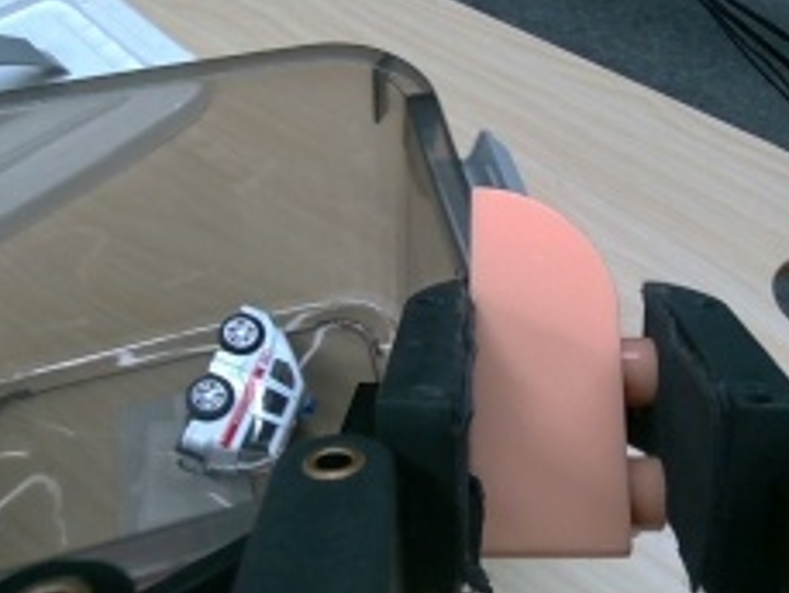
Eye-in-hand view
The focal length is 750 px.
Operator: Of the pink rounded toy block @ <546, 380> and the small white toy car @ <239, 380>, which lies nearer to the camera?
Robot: the pink rounded toy block
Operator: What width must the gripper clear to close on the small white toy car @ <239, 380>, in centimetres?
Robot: 3.5 centimetres
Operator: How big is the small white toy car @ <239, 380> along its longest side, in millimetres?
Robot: 56 millimetres
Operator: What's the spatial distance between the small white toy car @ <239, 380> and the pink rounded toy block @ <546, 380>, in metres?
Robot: 0.211 metres
